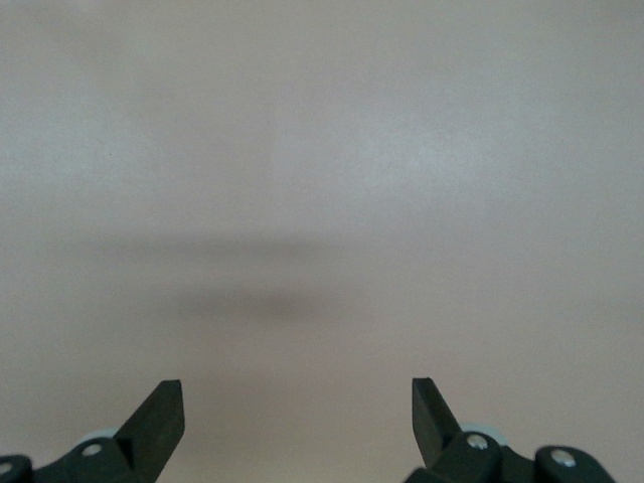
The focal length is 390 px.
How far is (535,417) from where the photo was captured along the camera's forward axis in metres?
0.601

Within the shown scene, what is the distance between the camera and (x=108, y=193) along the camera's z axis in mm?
579

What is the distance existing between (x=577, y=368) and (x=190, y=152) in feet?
2.178

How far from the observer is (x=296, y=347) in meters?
0.608

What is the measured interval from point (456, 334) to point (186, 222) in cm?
44.1

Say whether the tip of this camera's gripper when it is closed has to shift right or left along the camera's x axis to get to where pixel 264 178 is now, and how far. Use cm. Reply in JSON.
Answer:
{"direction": "left", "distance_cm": 7.7}

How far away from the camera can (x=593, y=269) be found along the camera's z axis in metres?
0.562

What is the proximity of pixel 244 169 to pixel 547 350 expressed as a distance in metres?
0.530

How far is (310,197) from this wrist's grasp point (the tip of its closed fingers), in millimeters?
427

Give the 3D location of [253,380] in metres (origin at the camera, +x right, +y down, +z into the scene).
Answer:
(-0.114, 0.220, 0.619)

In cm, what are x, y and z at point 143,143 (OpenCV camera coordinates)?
(-26.6, -14.6, 56.8)

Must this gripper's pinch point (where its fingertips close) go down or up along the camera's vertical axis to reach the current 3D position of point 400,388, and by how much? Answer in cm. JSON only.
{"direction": "down", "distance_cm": 16.8}

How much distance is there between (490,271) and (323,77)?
369mm

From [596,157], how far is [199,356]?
65.6 cm

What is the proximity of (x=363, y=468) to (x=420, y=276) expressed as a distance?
329 millimetres

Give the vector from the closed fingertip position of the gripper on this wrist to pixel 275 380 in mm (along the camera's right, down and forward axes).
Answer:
(-68, 159, 454)

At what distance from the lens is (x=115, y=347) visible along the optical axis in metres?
0.614

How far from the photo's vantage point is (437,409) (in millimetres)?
124

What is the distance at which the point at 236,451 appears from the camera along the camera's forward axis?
0.636m

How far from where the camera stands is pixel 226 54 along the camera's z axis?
54.6cm

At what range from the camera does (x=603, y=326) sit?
574 millimetres

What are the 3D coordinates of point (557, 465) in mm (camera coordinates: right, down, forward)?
(57, 54, 94)
